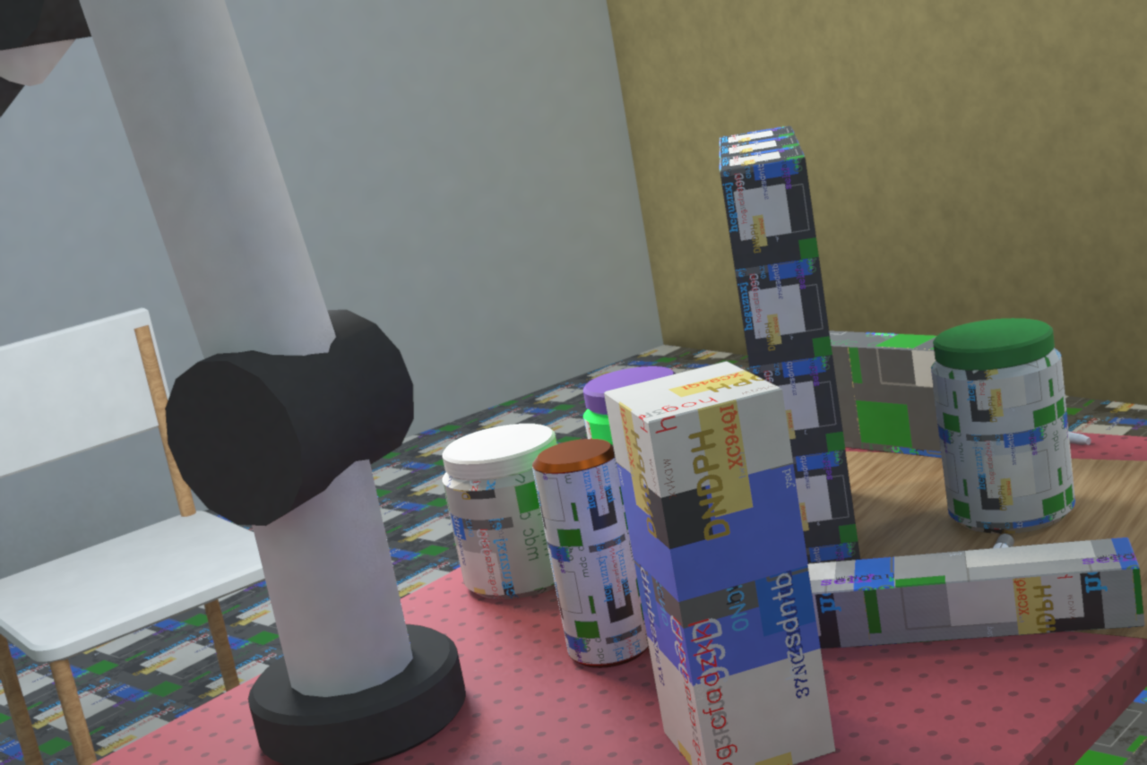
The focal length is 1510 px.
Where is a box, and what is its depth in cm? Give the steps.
Pixel: (790, 323)
Edges: (747, 353), (830, 341)
Size in pixels = √((830 − 747)² + (353 − 341)²) = 84 px
True size ≈ 5.1 cm
Depth = focal length × true size ÷ size in pixels = 1510 × 5.1 ÷ 84 = 91.7 cm
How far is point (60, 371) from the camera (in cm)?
261.8
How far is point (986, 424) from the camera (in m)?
0.994
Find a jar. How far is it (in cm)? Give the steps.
Pixel: (499, 511)
Edges: (499, 426), (499, 598)
Size in pixels = 598 − 426 = 172 px
True size ≈ 12.4 cm
Depth = focal length × true size ÷ size in pixels = 1510 × 12.4 ÷ 172 = 108.9 cm
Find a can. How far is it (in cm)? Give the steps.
Pixel: (590, 553)
Edges: (570, 441), (610, 666)
Size in pixels = √((610 − 570)² + (666 − 441)²) = 229 px
True size ≈ 14.0 cm
Depth = focal length × true size ÷ size in pixels = 1510 × 14.0 ÷ 229 = 92.3 cm
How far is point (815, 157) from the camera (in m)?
4.497
